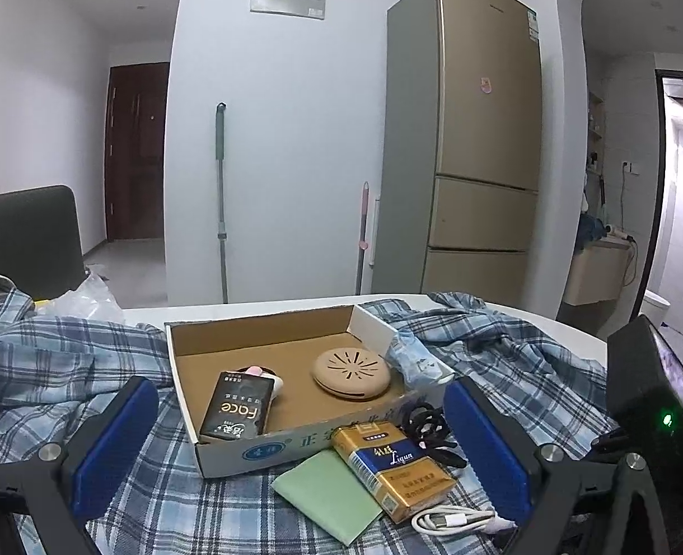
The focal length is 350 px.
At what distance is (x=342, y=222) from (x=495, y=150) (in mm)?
747

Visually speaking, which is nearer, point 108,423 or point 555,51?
point 108,423

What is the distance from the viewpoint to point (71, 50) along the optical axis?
181.9 centimetres

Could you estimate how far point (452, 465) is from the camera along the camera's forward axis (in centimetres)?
24.1

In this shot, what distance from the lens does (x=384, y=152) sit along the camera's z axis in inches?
58.24

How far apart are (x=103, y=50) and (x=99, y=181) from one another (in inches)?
62.01

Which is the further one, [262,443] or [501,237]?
[501,237]

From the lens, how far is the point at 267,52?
1.205 meters

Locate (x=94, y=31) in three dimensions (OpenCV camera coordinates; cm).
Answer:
(-240.9, -255.4, 212.6)

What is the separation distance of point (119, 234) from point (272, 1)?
3.402 m

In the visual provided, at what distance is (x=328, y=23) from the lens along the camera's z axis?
1231 mm

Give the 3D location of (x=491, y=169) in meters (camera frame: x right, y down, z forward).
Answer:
(0.552, -0.385, 1.126)

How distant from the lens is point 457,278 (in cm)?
122.7

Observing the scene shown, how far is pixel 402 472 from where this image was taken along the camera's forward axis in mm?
209

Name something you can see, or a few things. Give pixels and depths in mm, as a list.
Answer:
- black packet [238, 409]: 244 mm
- chair [28, 242]: 671 mm
- cardboard box [279, 452]: 223 mm
- round tan disc [351, 373]: 344 mm

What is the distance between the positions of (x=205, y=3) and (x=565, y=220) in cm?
193.8

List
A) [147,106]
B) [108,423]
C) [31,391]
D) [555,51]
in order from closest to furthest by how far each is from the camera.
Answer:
[108,423]
[31,391]
[555,51]
[147,106]

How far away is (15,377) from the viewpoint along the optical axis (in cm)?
19.1
